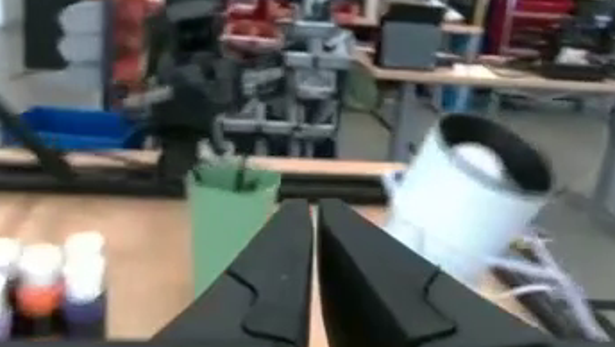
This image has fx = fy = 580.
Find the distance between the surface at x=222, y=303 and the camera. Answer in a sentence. The estimated depth of the surface at x=222, y=303 from the camera is 6.7 centimetres.
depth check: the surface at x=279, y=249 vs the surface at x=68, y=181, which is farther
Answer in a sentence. Between the surface at x=279, y=249 and the surface at x=68, y=181, the object deeper in the scene is the surface at x=68, y=181.
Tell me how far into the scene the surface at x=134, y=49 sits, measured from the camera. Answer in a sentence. Relative to the camera, the surface at x=134, y=49 sits at a depth of 255.2 centimetres.
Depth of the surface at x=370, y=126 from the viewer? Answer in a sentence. From the lens, the surface at x=370, y=126 is about 393.0 centimetres away.
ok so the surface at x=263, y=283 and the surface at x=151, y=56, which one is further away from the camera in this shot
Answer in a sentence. Measured from the camera, the farther of the surface at x=263, y=283 and the surface at x=151, y=56 is the surface at x=151, y=56.
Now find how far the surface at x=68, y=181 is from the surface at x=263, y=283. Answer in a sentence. The straight-line distance between the surface at x=263, y=283 and the surface at x=68, y=181 is 73.1 centimetres.
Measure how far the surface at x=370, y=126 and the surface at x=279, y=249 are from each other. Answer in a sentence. The surface at x=279, y=249 lies at a distance from the surface at x=370, y=126 of about 388.4 centimetres.
